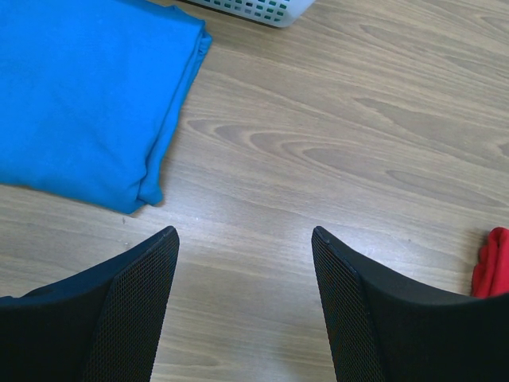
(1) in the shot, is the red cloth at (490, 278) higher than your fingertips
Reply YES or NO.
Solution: NO
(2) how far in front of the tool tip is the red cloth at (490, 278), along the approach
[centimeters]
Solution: 5.4 cm
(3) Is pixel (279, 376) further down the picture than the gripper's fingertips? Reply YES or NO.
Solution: YES
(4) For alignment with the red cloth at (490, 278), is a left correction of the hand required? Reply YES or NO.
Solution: NO
